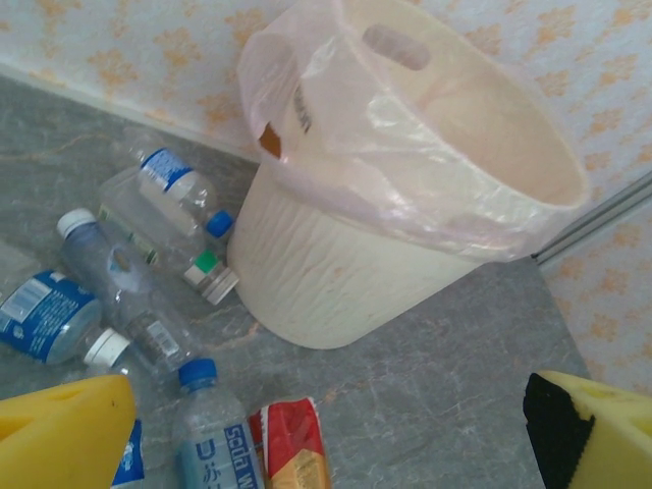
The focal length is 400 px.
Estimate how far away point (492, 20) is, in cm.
51.5
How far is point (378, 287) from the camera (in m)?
0.35
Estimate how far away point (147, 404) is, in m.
0.35
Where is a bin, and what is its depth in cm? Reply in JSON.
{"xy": [336, 275], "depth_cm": 35.0}
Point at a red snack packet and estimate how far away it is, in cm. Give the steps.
Position in the image: (290, 448)
Endpoints: (262, 453), (322, 441)
Size in pixels = √((322 − 262)² + (453 − 441)²) = 61 px
Physical size ≈ 5.3 cm
Depth = focal length × physical size ÷ size in pixels = 400 × 5.3 ÷ 61 = 34.8 cm
